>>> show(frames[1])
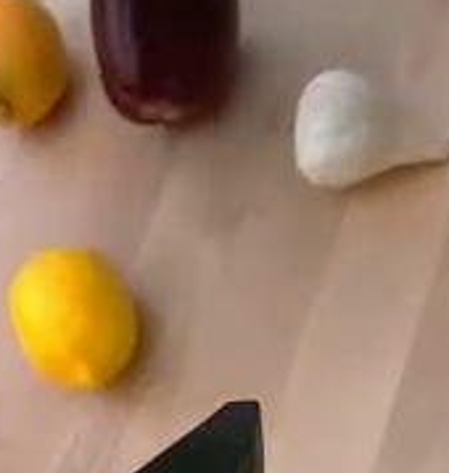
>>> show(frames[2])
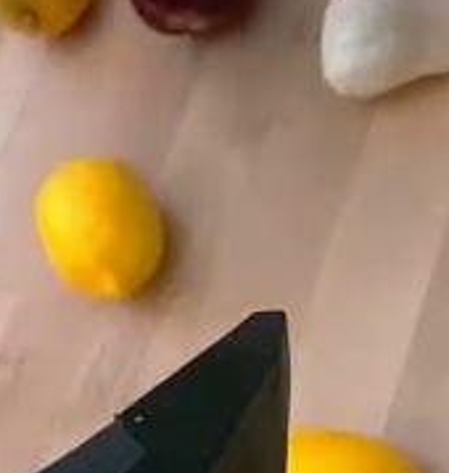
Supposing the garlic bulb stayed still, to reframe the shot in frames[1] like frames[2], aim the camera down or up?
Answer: down
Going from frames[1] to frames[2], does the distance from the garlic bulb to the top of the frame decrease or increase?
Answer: decrease
